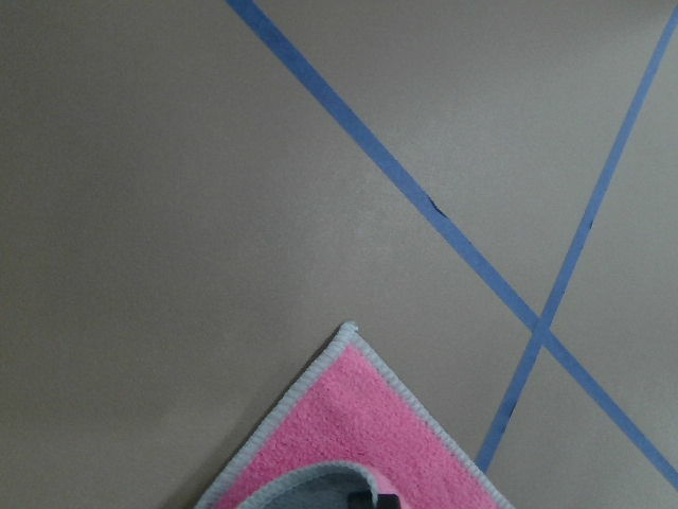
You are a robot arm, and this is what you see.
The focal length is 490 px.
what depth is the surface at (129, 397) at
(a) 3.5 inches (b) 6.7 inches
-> (b) 6.7 inches
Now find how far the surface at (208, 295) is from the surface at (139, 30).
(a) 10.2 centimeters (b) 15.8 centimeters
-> (a) 10.2 centimeters
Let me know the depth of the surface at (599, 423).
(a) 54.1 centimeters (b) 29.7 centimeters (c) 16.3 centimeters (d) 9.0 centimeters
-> (b) 29.7 centimeters
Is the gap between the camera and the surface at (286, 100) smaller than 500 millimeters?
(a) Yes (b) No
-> (a) Yes
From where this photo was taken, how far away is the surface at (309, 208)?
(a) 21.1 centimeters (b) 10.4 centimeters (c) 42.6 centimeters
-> (a) 21.1 centimeters
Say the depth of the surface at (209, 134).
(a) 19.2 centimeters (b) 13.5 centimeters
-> (a) 19.2 centimeters
